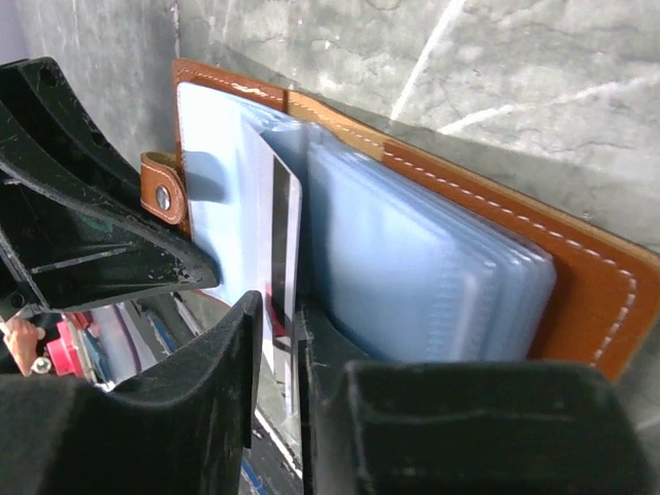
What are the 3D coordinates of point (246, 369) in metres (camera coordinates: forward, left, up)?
(0.110, 0.021, -0.030)

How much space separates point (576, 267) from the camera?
0.08 meters

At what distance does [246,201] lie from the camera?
0.479 feet

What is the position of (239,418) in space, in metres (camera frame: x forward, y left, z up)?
(0.099, 0.020, -0.038)

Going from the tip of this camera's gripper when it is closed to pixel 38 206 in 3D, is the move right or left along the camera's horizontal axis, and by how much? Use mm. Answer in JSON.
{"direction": "left", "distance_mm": 105}

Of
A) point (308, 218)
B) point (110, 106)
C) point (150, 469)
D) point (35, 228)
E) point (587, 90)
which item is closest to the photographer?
point (150, 469)

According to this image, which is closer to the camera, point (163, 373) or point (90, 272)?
point (163, 373)

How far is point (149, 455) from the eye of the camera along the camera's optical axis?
0.164 feet

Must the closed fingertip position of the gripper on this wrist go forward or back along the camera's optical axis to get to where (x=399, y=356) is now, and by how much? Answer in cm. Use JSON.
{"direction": "back", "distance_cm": 4.2}

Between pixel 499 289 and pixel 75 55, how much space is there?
14.84 inches

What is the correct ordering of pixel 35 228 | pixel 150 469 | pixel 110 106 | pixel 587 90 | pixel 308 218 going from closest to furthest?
pixel 150 469 → pixel 587 90 → pixel 308 218 → pixel 35 228 → pixel 110 106

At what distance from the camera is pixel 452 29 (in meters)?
0.09

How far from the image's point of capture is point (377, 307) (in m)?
0.11

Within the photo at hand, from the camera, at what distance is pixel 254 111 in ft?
0.43

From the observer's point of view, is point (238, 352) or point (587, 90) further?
point (238, 352)

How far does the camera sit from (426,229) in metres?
0.09

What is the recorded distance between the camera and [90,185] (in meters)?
0.19

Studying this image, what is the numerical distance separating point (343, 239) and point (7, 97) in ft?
0.53

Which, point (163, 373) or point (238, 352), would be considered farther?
point (238, 352)

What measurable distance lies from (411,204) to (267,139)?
0.162 feet

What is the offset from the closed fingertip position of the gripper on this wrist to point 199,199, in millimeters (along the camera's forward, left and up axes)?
(17, 32, 36)

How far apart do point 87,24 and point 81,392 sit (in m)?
0.33

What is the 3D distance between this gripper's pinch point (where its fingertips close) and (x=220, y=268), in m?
0.04

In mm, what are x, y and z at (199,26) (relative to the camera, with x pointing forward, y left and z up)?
(164, 49, 83)

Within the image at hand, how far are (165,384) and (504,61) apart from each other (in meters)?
0.08

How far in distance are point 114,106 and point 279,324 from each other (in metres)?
0.22

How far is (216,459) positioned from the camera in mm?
72
